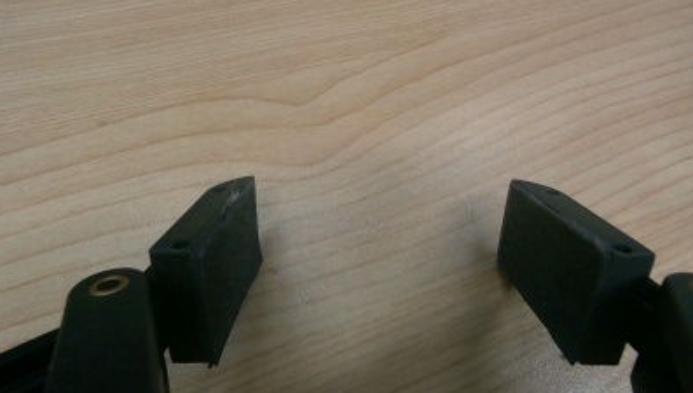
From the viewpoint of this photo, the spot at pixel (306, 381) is 10.5 cm away.
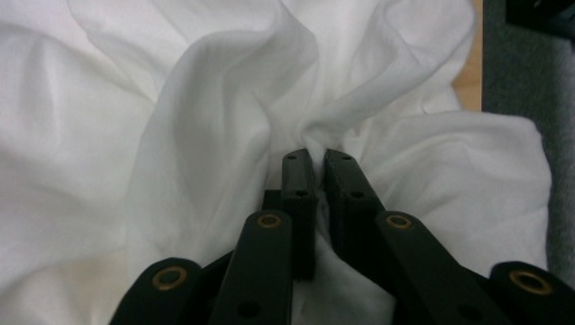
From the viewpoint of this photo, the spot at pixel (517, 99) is 90.2 cm away.
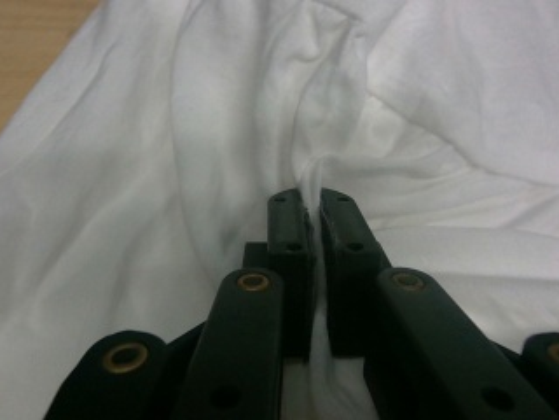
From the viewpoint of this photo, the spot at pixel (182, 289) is 9.7 cm away.
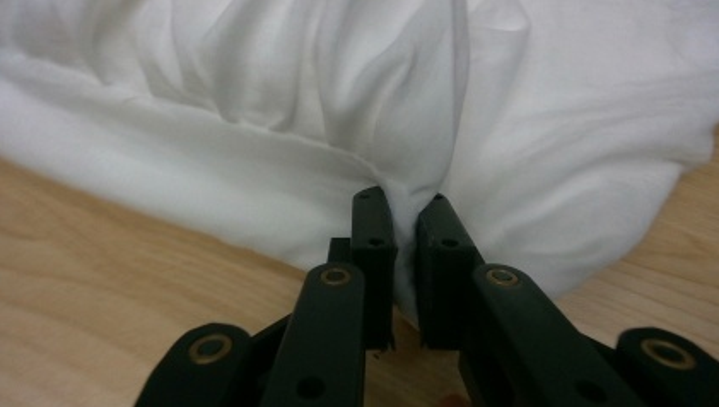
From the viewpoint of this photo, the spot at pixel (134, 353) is 10.4 cm away.
